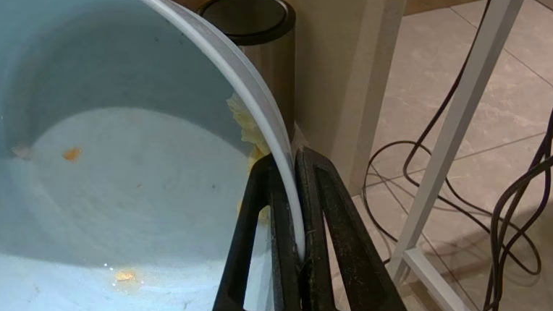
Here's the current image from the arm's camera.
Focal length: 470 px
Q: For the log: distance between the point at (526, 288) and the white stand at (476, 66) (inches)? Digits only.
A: 22.0
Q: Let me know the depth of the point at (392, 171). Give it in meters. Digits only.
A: 1.059
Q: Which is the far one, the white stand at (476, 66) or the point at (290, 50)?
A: point at (290, 50)
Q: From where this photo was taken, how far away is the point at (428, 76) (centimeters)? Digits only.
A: 133.5
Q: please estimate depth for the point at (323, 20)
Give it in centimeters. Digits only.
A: 89.0
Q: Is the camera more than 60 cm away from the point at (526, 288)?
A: yes
